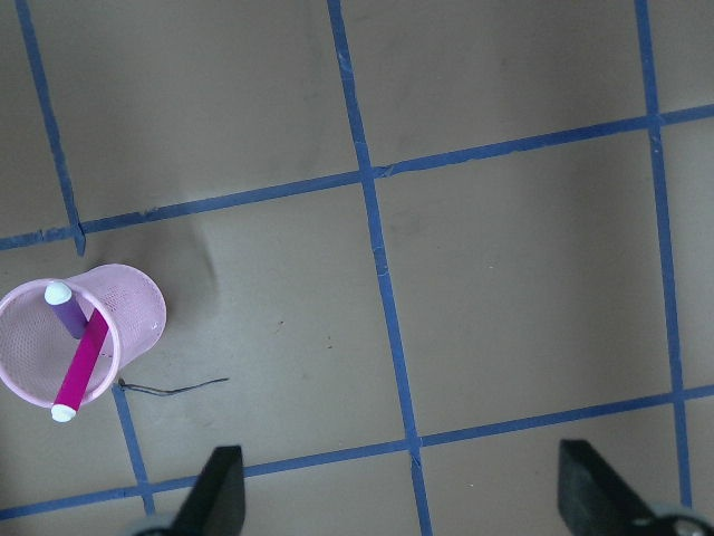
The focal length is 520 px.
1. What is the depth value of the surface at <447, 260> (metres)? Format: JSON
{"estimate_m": 0.440}
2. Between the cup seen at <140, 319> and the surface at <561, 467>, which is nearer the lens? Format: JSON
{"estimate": "surface at <561, 467>"}
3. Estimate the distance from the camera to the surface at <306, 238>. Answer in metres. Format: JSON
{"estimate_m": 0.437}
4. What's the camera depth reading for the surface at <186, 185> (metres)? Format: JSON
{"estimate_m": 0.430}
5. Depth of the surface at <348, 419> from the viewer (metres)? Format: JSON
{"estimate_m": 0.462}
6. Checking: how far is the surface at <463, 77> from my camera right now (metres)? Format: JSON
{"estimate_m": 0.418}
